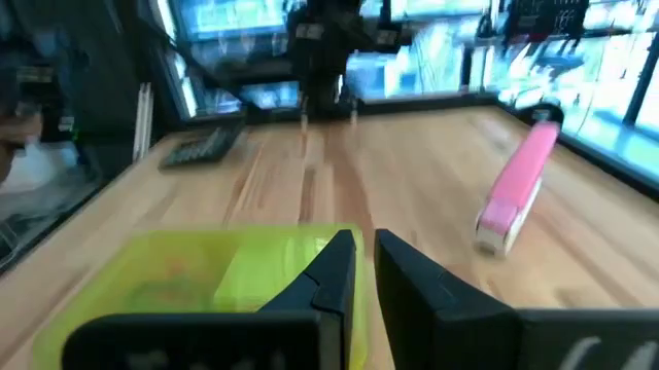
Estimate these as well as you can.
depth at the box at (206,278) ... 0.321 m
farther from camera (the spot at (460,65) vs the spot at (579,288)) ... The spot at (460,65)
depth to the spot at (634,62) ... 2.796 m
